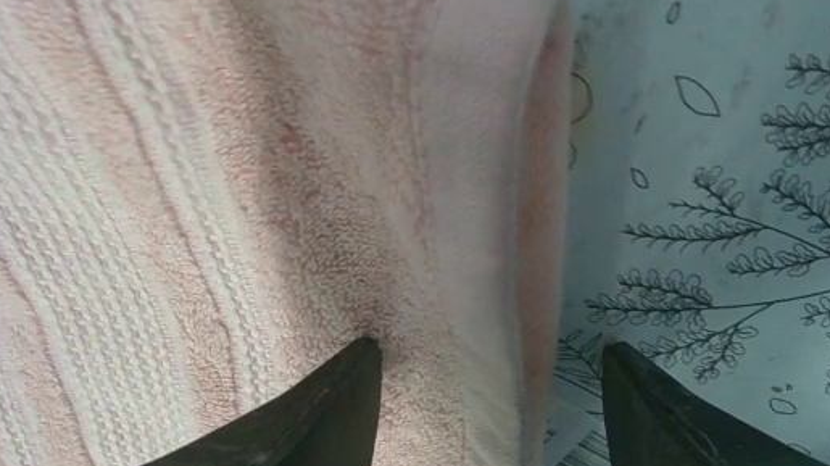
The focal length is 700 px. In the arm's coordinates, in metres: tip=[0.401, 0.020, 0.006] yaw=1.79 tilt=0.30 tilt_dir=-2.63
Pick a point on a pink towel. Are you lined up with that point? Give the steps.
Pink towel: at (187, 116)
Where the gripper would land: (491, 345)
Offset right in the image ~ -0.056 m
Offset up in the image ~ 0.048 m
Image right, in the arm's axes = (cos(yaw), sin(yaw)) = (cos(1.79), sin(1.79)) = (-0.217, 0.976)
Image up, in the arm's axes = (-sin(yaw), cos(yaw)) = (-0.976, -0.217)
Move = offset right * image right + offset up * image up = -0.056 * (-0.217, 0.976) + 0.048 * (-0.976, -0.217) = (-0.035, -0.065) m
Target = tip + move = (0.401, 0.020) + (-0.035, -0.065) = (0.366, -0.045) m
Distance to move = sqrt((-0.035)**2 + (-0.065)**2) = 0.074 m
Lined up (within 0.02 m)? 0.074 >= 0.02, so no
